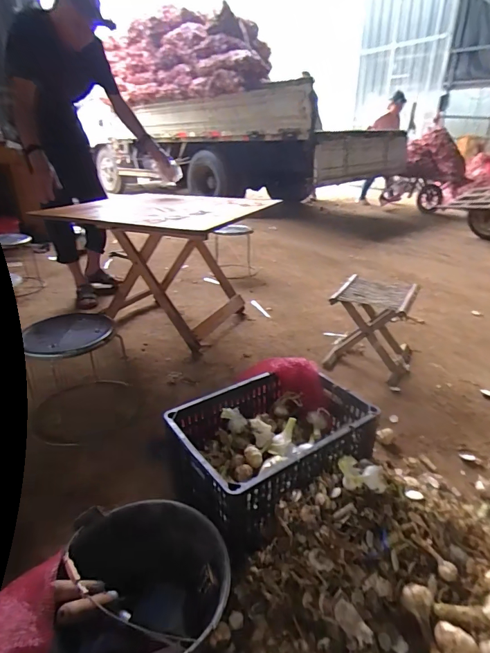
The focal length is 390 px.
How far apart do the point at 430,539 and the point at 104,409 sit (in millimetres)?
1026

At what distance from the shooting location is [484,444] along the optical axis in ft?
3.779

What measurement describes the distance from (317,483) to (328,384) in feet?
0.957

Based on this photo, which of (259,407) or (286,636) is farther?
(259,407)

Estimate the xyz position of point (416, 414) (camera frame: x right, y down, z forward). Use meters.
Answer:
(0.564, 0.290, 1.280)

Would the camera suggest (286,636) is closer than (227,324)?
Yes

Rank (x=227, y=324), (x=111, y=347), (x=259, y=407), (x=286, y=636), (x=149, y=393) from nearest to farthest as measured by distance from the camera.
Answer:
(x=286, y=636), (x=259, y=407), (x=149, y=393), (x=111, y=347), (x=227, y=324)

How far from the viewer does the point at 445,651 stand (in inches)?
25.12

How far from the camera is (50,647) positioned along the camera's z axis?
1.792ft

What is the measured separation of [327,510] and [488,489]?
0.481 m

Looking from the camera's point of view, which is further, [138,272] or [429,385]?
[138,272]

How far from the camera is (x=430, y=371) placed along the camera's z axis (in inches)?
59.90

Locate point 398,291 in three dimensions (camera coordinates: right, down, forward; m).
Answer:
(0.591, -0.135, 1.500)

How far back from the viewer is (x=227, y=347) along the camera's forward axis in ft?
5.676

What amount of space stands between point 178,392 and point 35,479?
0.527 meters

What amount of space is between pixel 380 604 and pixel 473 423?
2.379 ft

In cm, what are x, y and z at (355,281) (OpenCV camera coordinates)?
(44.9, -18.4, 158.4)

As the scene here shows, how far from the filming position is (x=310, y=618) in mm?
685

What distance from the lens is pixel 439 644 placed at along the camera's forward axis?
64.9 centimetres

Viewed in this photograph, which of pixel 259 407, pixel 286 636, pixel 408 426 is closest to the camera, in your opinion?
pixel 286 636

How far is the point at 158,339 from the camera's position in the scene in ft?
5.762

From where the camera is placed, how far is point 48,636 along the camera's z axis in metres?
0.544

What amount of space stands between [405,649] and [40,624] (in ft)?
2.003
